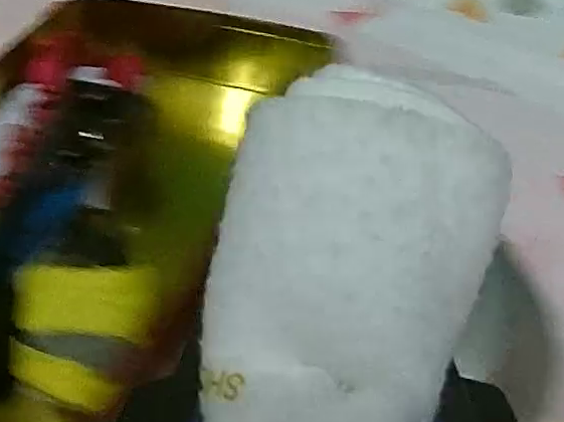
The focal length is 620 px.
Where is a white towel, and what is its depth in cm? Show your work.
Pixel: (366, 202)
Edge pixels: (204, 313), (454, 346)
Span in the image = √((454 - 204)² + (346 - 313)²) = 252 px
Physical span ≈ 3.9 cm
Distance = focal length × physical span / span in the image = 620 × 3.9 / 252 = 9.6 cm
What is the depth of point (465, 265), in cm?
9.1
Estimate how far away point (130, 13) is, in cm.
33.4
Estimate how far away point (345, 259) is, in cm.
8.8
